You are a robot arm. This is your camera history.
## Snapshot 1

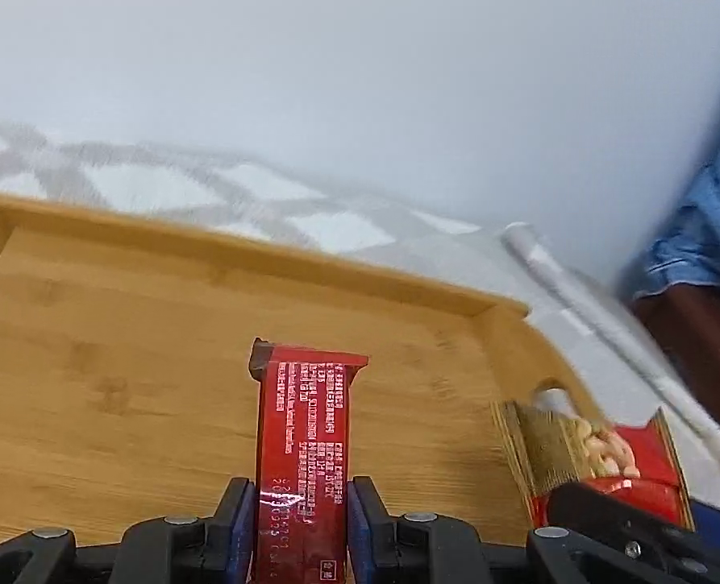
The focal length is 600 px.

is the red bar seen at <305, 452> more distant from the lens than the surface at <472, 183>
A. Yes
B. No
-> B
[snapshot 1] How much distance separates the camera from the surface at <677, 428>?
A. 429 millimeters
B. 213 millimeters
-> A
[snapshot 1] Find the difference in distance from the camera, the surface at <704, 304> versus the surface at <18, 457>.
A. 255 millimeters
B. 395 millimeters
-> B
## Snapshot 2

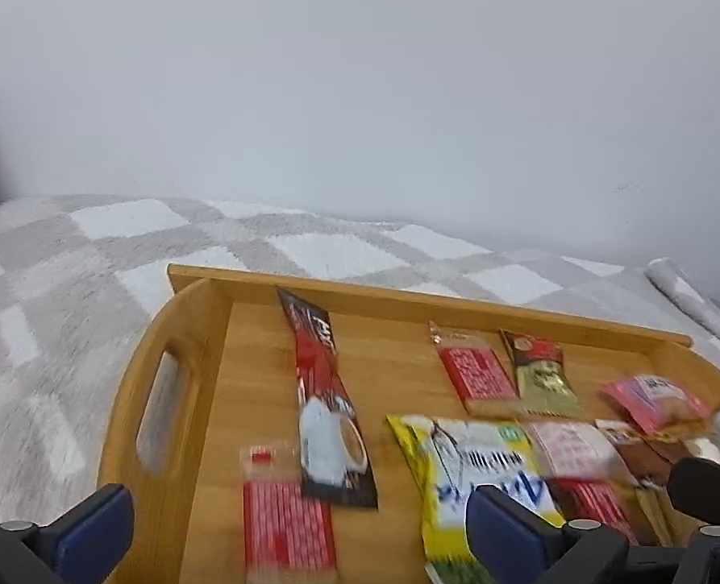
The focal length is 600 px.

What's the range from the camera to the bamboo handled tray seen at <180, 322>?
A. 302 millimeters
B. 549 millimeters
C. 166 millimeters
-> A
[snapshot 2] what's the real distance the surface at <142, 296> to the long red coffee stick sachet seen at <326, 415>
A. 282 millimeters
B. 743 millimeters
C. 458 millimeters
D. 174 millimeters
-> D
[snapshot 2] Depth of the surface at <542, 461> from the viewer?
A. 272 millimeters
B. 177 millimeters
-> A
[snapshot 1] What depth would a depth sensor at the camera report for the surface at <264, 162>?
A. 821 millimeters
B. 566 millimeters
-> B
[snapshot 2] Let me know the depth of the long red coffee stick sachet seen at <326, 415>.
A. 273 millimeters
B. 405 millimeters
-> A
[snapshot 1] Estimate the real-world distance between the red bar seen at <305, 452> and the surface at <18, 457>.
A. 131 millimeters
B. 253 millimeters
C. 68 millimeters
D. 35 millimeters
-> A
